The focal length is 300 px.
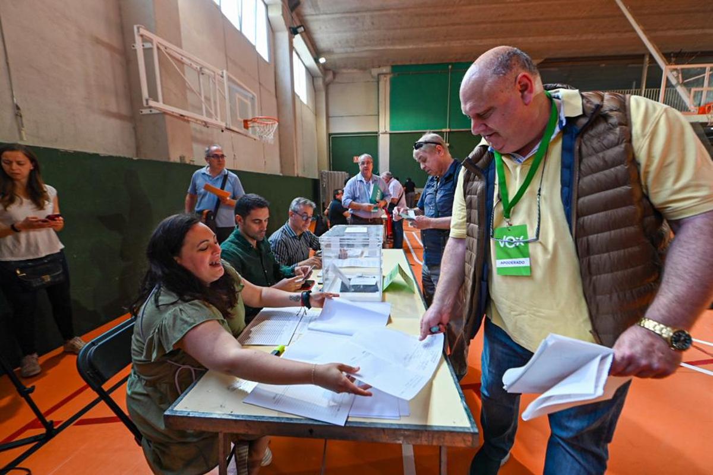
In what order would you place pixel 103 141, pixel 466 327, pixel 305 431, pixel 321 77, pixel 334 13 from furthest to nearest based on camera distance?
pixel 321 77, pixel 334 13, pixel 103 141, pixel 466 327, pixel 305 431

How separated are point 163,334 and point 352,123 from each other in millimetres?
11424

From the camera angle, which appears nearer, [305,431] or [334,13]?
[305,431]

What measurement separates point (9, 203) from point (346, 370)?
8.28ft

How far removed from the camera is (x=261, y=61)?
667 centimetres

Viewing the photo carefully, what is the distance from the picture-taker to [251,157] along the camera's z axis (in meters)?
6.18

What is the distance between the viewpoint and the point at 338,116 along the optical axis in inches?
447

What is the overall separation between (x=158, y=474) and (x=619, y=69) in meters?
14.9

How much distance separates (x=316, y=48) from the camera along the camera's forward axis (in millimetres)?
9289

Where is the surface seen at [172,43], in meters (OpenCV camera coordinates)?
(-2.13, -2.25, 3.52)

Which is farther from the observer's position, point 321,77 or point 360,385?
point 321,77

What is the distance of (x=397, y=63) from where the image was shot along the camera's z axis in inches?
414

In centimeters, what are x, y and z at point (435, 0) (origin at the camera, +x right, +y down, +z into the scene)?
(178, -535, 687)

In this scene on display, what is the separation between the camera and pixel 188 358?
962mm

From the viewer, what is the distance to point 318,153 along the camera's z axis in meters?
11.2

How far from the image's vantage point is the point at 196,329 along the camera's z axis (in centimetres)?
87

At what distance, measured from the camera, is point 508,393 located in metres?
1.14

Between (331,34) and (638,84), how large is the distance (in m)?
11.0

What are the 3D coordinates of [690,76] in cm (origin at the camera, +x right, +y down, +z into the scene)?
(976, -471, 889)

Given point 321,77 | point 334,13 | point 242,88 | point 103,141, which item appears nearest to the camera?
point 103,141

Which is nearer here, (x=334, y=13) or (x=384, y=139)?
(x=334, y=13)

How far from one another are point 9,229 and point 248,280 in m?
1.61

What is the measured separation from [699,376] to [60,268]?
4.42 m
